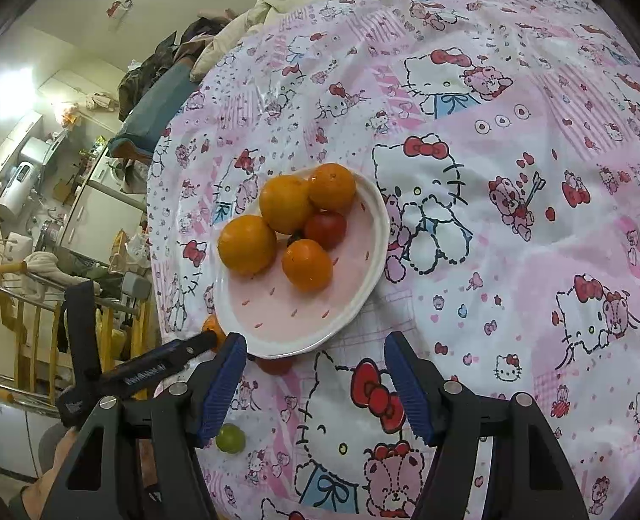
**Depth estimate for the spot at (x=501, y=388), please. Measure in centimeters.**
11.2 cm.

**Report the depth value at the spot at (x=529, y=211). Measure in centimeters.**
14.7 cm.

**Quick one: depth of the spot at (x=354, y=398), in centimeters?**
17.7 cm.

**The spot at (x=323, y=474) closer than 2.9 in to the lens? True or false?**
False.

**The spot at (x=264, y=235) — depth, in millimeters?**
251 mm.

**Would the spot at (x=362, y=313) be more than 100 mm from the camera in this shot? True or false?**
True.

